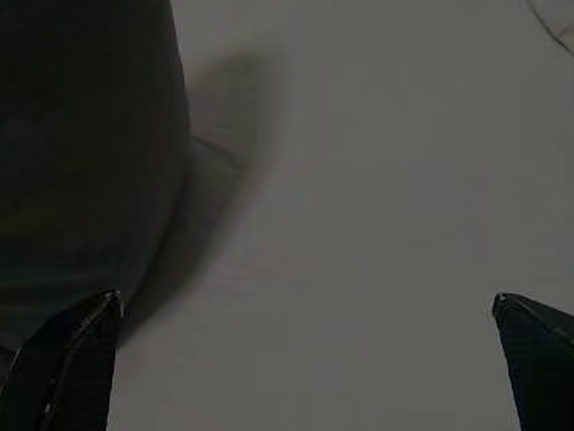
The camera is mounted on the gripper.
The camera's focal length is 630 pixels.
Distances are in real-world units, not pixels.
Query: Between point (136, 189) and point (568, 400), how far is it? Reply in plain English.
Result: The Euclidean distance from point (568, 400) to point (136, 189) measures 315mm.
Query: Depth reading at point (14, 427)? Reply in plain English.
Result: Point (14, 427) has a depth from the camera of 71mm.
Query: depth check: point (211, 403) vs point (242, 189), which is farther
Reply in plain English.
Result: Looking at point (211, 403) and point (242, 189), the one further back is point (242, 189).
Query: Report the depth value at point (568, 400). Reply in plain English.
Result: The camera sees point (568, 400) at a depth of 89mm.
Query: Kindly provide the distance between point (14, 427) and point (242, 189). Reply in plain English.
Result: The distance separating point (14, 427) and point (242, 189) is roughly 441mm.
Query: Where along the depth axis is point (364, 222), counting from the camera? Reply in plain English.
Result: Point (364, 222) appears at a camera distance of 458mm.
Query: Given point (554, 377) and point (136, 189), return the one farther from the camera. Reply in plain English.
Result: Comparing how far point (554, 377) and point (136, 189) are from the camera, the farther is point (136, 189).
